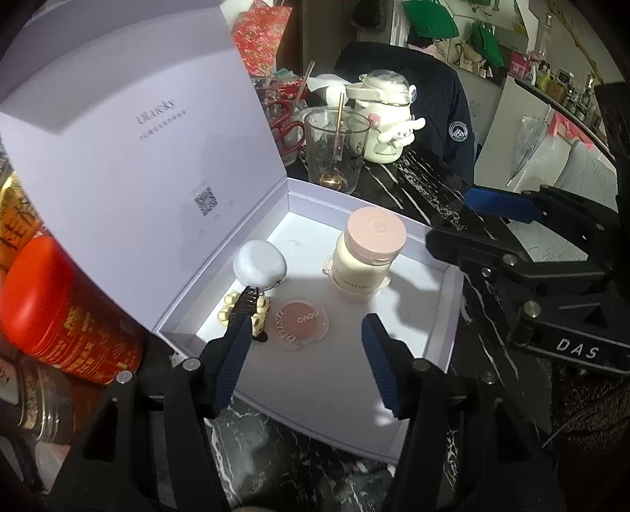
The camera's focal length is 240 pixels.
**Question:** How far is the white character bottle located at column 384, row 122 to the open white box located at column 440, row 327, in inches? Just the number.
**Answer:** 11.9

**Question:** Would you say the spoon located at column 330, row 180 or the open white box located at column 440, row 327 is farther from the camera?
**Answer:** spoon

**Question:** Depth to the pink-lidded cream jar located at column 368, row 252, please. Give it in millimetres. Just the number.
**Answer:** 179

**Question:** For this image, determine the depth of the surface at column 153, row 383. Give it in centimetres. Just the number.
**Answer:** 6.3

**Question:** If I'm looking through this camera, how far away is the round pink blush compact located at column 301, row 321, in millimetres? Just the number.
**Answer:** 222

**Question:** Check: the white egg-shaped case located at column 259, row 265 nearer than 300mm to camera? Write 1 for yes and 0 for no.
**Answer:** 1

